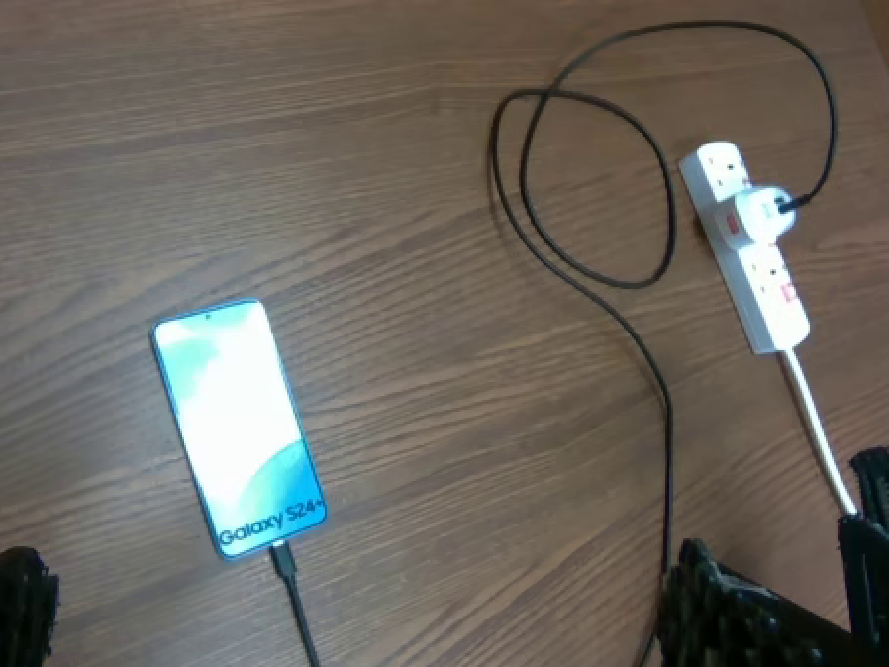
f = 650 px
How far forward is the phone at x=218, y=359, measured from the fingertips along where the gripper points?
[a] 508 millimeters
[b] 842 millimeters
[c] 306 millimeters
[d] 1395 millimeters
[c]
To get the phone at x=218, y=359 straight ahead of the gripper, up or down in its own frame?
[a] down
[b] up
[a]
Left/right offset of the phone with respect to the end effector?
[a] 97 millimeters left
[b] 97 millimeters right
[a]
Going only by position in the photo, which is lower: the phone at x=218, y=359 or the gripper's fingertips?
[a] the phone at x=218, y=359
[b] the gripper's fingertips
[b]
